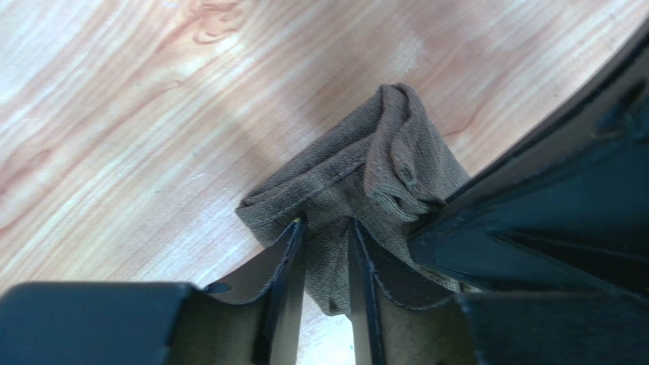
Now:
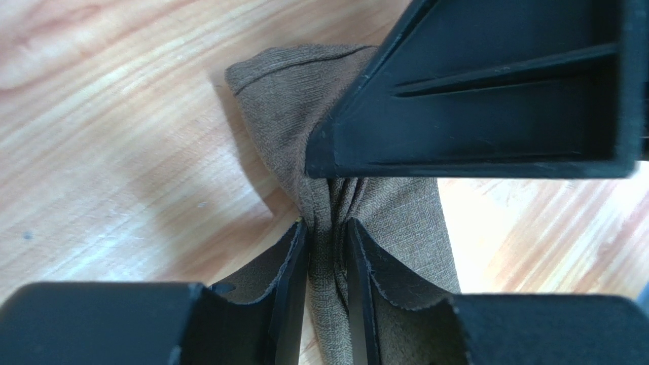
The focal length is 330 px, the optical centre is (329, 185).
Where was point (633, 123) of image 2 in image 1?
moved
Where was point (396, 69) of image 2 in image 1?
moved
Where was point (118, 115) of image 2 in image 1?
[81, 232]
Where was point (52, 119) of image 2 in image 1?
[34, 245]
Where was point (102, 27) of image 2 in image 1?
[54, 165]
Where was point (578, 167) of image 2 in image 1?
moved
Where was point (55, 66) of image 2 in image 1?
[28, 204]
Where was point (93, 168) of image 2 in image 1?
[71, 276]
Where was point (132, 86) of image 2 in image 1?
[87, 208]
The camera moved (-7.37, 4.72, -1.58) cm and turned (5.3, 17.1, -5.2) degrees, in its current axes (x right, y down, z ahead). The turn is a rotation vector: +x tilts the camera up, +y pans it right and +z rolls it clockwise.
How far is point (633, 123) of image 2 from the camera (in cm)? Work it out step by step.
In image 1: it moved, so can't triangulate
Depth ≈ 6.0 cm
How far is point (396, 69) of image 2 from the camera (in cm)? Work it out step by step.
In image 1: it moved, so can't triangulate
Depth ≈ 9.2 cm
